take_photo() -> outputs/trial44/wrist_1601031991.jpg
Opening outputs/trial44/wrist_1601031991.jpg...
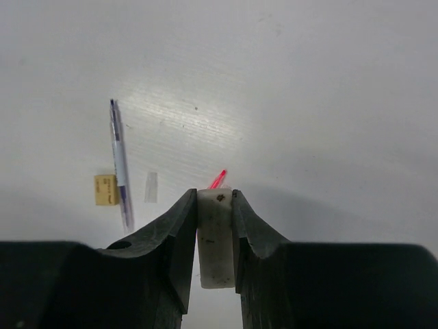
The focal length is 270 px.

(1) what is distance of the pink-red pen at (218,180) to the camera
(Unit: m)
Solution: 0.280
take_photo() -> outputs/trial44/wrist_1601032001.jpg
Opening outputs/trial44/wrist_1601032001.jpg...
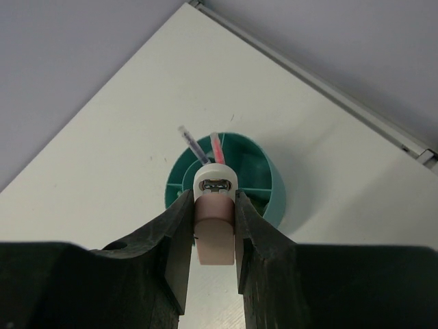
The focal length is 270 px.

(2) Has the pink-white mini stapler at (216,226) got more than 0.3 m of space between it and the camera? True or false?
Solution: False.
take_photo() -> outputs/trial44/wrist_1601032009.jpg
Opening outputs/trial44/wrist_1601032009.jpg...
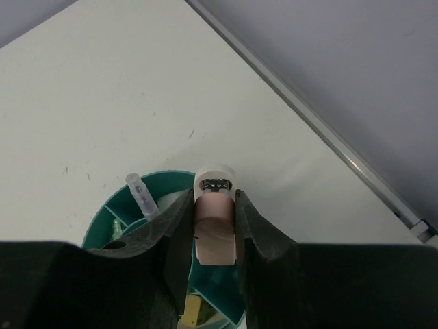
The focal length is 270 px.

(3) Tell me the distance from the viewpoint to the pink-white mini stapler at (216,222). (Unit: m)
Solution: 0.135
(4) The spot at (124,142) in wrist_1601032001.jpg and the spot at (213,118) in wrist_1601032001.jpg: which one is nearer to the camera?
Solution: spot at (213,118) in wrist_1601032001.jpg
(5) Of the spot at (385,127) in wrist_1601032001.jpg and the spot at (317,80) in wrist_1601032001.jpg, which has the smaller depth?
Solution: spot at (385,127) in wrist_1601032001.jpg
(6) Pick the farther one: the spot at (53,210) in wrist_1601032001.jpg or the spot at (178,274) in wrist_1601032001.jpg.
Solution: spot at (53,210) in wrist_1601032001.jpg
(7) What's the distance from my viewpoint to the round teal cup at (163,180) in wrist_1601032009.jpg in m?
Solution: 0.241
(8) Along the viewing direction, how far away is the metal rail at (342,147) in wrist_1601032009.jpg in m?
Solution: 0.333
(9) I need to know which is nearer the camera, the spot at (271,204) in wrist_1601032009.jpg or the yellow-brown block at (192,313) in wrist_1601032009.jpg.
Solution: yellow-brown block at (192,313) in wrist_1601032009.jpg
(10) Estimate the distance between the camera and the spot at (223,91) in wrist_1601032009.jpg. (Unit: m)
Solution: 0.371
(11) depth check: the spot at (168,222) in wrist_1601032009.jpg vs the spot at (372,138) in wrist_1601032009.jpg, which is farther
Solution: spot at (372,138) in wrist_1601032009.jpg
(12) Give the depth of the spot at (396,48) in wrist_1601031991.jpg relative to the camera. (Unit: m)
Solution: 0.259
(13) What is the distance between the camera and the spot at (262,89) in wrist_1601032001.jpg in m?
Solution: 0.469
